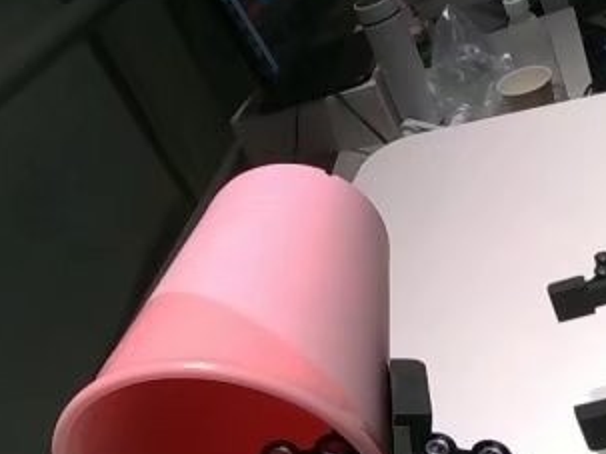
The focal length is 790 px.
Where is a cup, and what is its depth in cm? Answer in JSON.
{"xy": [525, 89], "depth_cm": 103.4}
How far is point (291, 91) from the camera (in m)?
1.326
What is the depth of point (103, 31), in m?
1.416
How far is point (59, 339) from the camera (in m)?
1.142
